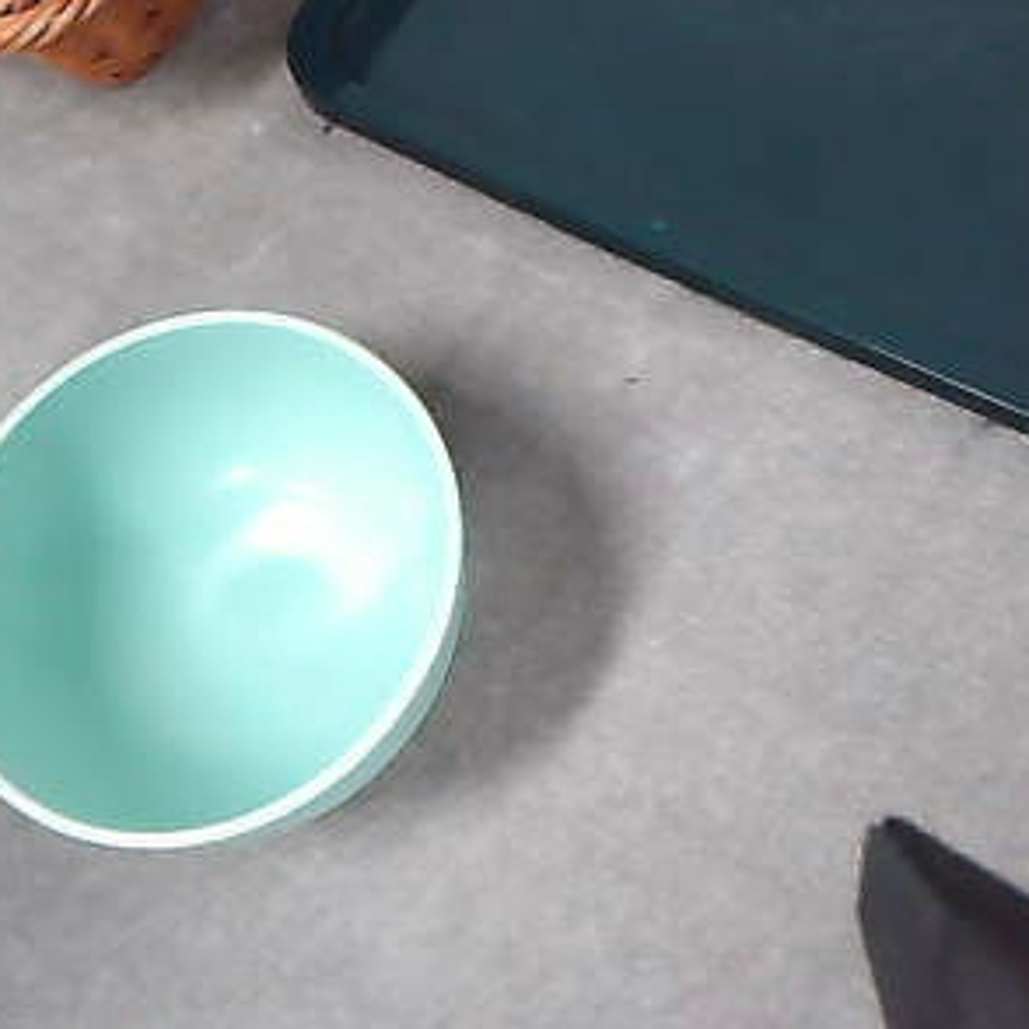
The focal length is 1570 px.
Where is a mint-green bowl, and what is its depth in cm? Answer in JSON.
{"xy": [190, 607], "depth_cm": 38.5}
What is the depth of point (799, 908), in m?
0.322
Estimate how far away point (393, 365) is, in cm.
40.2
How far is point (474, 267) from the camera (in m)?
0.406
